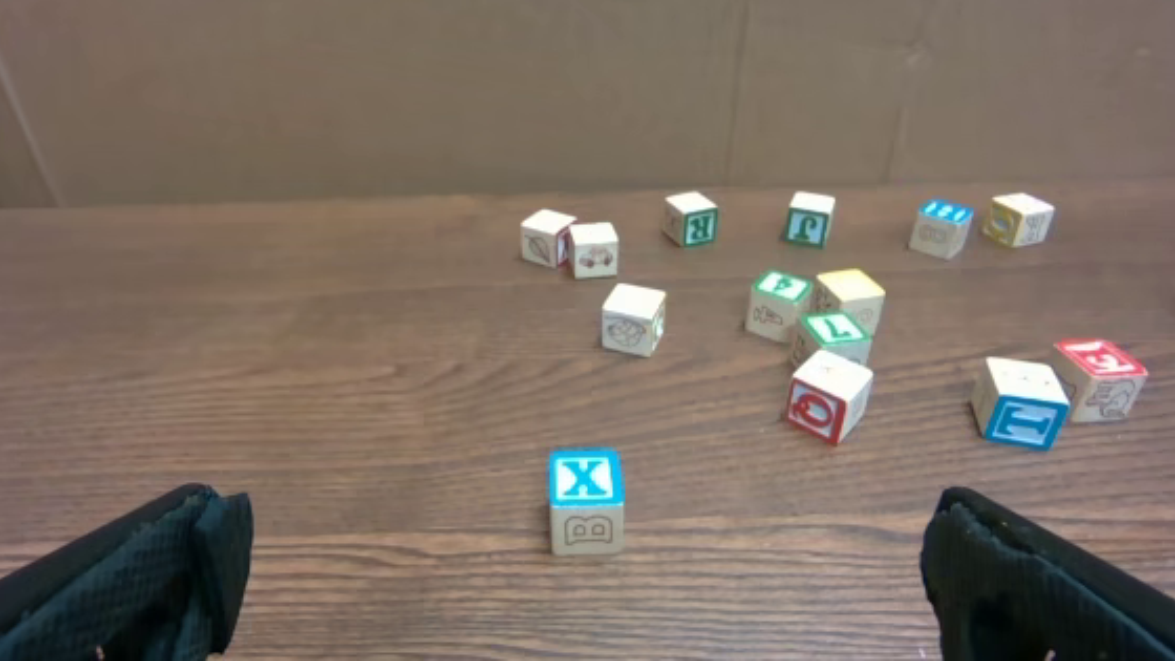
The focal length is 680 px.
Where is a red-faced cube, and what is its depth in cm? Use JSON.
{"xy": [1100, 376], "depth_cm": 33.1}
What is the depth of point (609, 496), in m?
0.270
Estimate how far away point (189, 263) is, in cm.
51.3
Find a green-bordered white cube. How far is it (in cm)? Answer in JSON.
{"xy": [779, 292], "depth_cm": 39.9}
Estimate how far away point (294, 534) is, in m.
0.295
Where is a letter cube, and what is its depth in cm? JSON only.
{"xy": [584, 471], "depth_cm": 28.0}
